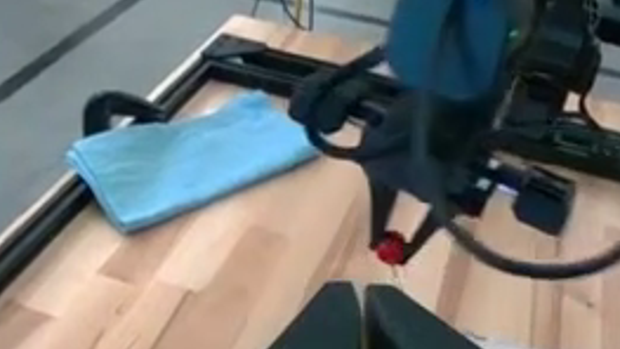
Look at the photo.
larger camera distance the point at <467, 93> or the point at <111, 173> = the point at <111, 173>
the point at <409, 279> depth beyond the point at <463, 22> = 24cm
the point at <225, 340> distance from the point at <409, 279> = 15cm
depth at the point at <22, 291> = 53cm
